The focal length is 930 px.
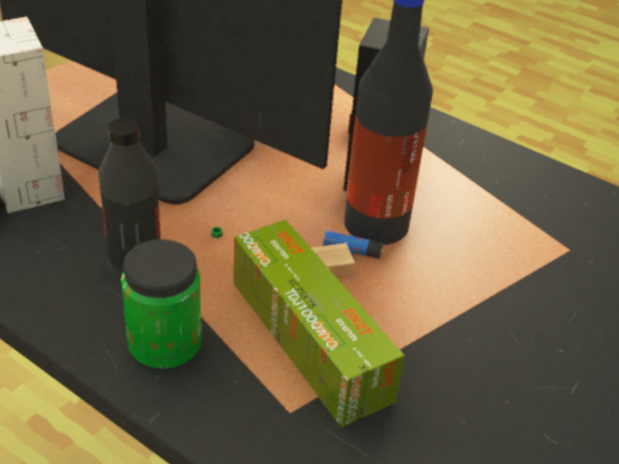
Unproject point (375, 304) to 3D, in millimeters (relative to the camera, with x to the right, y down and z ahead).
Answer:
(69, 77, 988)

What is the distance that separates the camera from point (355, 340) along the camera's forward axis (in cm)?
85.5

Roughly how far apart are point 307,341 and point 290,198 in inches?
11.08

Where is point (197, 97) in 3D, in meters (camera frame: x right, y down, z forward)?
(-0.131, -0.157, 1.080)

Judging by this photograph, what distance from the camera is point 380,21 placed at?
3.406ft

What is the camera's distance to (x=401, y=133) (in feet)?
3.144

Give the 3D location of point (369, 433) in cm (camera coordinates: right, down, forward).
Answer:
(5.6, 18.6, 86.3)

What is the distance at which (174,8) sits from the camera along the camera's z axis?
1022 millimetres

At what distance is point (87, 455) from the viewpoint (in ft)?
5.554

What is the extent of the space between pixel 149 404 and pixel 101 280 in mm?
179

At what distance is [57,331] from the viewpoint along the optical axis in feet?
3.052

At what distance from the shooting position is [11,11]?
3.894ft

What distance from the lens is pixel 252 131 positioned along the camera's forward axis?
1.060 metres

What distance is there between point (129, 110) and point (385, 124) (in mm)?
343

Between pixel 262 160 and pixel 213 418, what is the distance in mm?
403

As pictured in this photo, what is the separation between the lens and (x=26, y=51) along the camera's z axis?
37.22 inches
